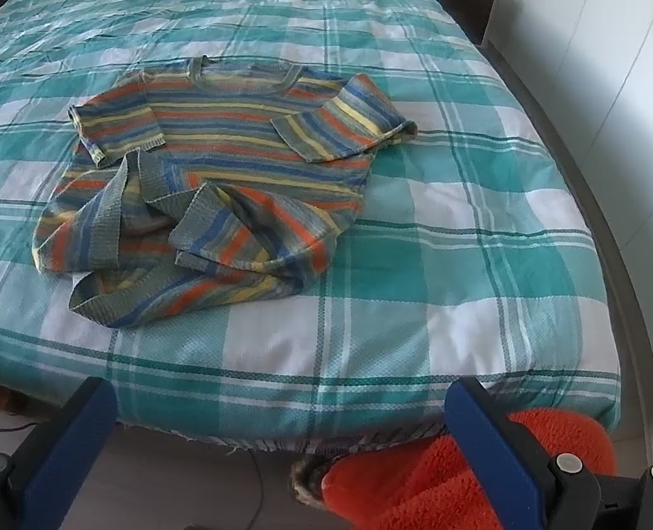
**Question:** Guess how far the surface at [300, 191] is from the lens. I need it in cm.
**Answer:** The surface at [300, 191] sits about 41.3 centimeters away.

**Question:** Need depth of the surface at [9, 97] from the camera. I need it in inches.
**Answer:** Its depth is about 19.9 inches.

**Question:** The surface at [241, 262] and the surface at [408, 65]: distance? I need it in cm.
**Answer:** Around 50.3 centimeters, point to point.

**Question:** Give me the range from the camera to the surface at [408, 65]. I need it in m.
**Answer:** Close to 0.612 meters.

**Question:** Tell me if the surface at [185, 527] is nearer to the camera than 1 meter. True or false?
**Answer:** True.

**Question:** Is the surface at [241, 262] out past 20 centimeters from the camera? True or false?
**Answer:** True.

